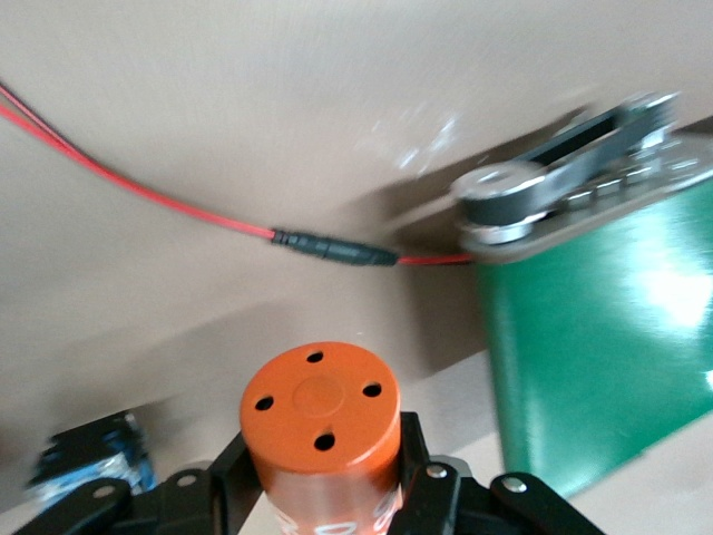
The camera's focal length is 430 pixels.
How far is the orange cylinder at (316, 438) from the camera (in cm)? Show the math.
Real span ≈ 4.3 cm
Opposite edges: (244, 438), (399, 438)
Apparent span = 399 - 244 = 155 px
Distance from the camera = focal length * real span / apparent span = 430 * 4.3 / 155 = 11.9 cm
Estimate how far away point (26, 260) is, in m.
0.158
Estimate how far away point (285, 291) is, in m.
0.200
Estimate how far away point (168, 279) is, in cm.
17.9
